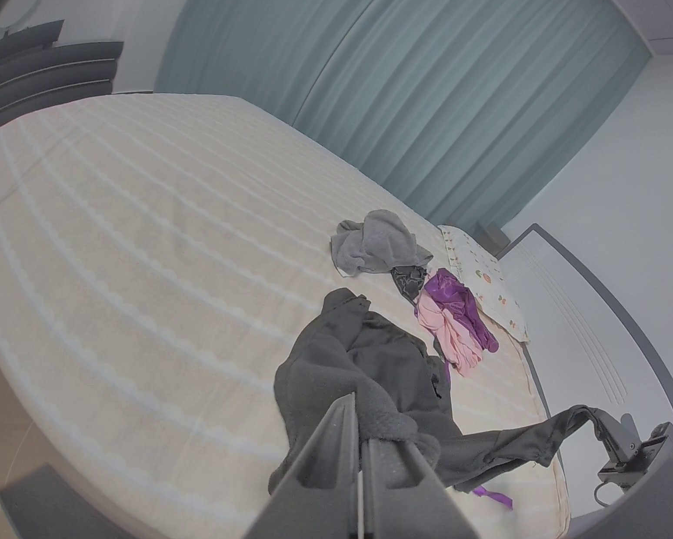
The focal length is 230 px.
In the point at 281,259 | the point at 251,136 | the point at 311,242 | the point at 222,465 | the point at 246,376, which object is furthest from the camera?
the point at 251,136

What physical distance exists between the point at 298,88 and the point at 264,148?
1.001 meters

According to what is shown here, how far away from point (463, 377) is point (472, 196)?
1.435m

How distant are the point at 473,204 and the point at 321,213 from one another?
137.4cm

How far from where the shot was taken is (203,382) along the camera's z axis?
220mm

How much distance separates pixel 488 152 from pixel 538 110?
48.7 cm

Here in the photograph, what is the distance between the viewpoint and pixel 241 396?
0.759 feet

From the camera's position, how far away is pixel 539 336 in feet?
2.300

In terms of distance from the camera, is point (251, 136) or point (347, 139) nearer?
point (251, 136)

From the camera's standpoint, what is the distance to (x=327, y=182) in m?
0.829

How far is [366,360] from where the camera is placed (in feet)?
1.057

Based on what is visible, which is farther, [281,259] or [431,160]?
[431,160]

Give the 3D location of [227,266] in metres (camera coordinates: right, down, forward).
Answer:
(-0.175, -0.006, 0.347)

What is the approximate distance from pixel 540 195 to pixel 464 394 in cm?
160.0

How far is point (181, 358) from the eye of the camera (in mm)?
223

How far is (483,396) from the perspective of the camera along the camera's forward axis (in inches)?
16.89

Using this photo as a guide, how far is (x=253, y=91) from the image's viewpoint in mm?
1408

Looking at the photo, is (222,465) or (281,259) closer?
(222,465)

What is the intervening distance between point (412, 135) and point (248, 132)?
3.423 feet

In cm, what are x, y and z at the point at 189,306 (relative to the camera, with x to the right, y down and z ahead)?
(-19.6, 4.5, 27.2)

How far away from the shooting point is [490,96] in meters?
1.022

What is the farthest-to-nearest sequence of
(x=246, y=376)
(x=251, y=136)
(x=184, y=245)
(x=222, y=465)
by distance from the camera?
(x=251, y=136)
(x=184, y=245)
(x=246, y=376)
(x=222, y=465)

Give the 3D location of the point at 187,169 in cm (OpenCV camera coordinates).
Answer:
(-34.8, -23.2, 45.6)
